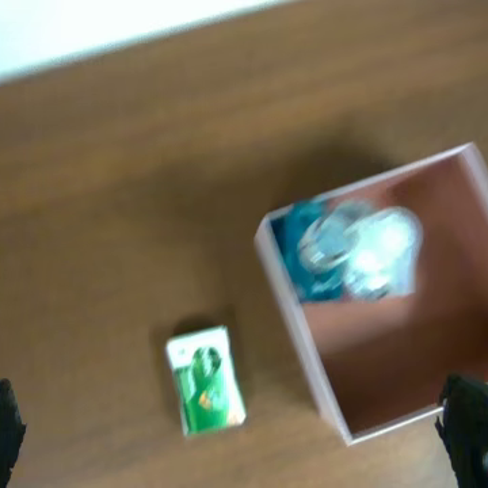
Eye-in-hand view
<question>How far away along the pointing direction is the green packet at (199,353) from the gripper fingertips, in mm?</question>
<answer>The green packet at (199,353) is 252 mm ahead.</answer>
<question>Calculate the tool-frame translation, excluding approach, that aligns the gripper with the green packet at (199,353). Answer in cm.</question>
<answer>The gripper should go 3.3 cm left and 19.8 cm down.</answer>
